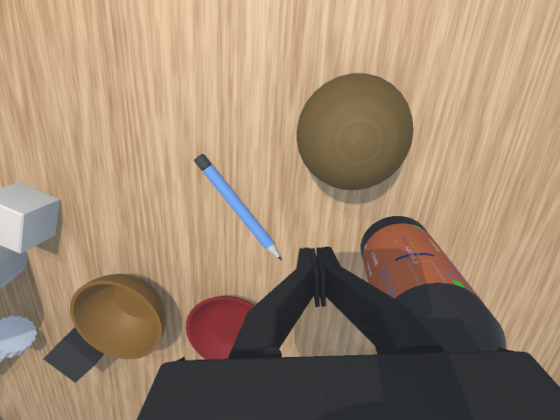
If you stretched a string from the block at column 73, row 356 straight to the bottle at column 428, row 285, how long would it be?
0.300m
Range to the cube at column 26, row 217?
0.234m
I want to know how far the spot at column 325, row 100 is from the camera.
0.161m
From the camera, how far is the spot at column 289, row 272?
0.262m
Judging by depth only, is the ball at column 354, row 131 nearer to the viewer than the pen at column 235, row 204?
yes
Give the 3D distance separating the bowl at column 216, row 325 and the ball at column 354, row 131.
0.220m
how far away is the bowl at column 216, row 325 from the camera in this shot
0.287m
